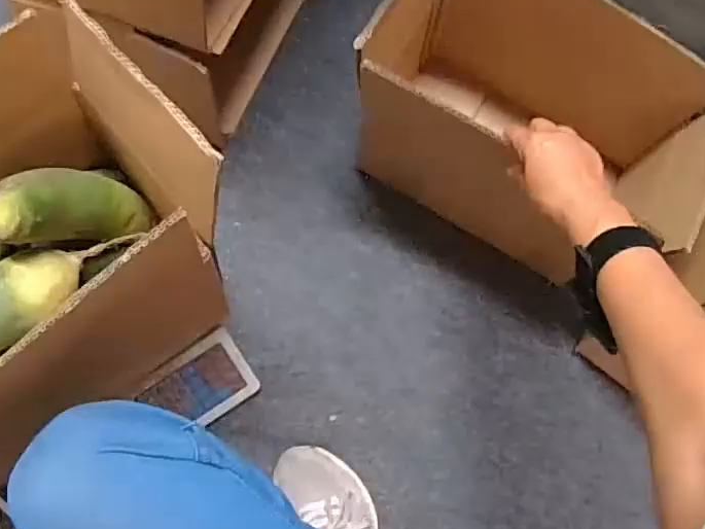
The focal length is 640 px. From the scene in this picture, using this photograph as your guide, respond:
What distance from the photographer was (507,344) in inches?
30.12

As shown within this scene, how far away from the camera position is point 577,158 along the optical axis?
0.477 meters

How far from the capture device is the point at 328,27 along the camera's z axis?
0.844 meters

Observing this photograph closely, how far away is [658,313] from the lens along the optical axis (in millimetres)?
348

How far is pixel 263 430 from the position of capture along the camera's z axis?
699 mm

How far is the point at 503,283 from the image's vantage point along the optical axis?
79.2 centimetres

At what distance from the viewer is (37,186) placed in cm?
44.5

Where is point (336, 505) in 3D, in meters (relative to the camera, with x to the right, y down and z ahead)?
(-0.015, 0.254, 0.635)

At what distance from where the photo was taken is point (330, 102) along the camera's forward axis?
2.695 feet

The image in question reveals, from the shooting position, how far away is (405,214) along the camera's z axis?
802 millimetres
